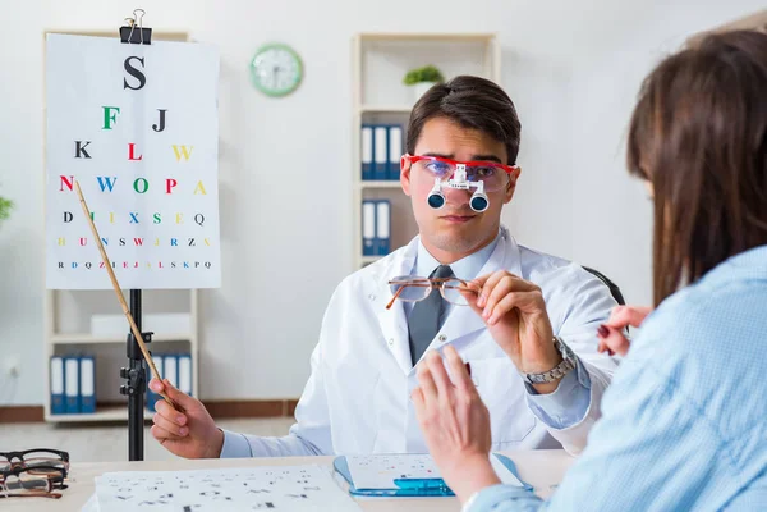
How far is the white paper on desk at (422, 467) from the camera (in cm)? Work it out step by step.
Endpoints: (349, 471), (511, 472)
Real span ≈ 25.4 cm
Span in the image = sqrt((511 - 349)^2 + (472 - 471)^2) = 162 px
Focal length ≈ 840 px
Depth = focal length * real span / span in the image = 840 * 25.4 / 162 = 131.7 cm
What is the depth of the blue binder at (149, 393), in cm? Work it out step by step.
Endpoints: (155, 355), (153, 411)
Real span ≈ 30.3 cm
Span in the image = sqrt((155 - 153)^2 + (411 - 355)^2) = 56 px
Depth = focal length * real span / span in the image = 840 * 30.3 / 56 = 454.5 cm
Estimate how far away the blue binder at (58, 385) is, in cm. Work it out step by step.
Endpoints: (56, 356), (58, 414)
Real span ≈ 30.6 cm
Span in the image = sqrt((58 - 56)^2 + (414 - 356)^2) = 58 px
Depth = focal length * real span / span in the image = 840 * 30.6 / 58 = 443.2 cm
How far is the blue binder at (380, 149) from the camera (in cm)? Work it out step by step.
Endpoints: (380, 125), (380, 180)
Real span ≈ 29.1 cm
Span in the image = 180 - 125 = 55 px
Depth = focal length * real span / span in the image = 840 * 29.1 / 55 = 444.4 cm
